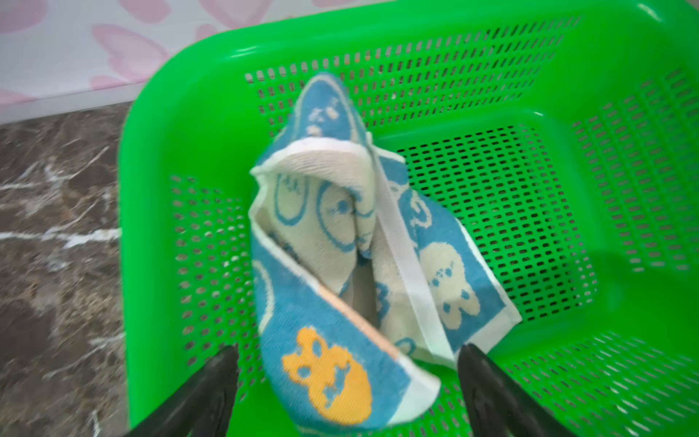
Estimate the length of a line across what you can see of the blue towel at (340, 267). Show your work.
Real size ~ 15.6 cm
Endpoints: (260, 337), (424, 197)
Size in pixels = sqrt((424 - 260)**2 + (337 - 197)**2) = 216 px
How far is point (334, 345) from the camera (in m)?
0.143
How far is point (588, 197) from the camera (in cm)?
22.6
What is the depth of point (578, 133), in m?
0.230
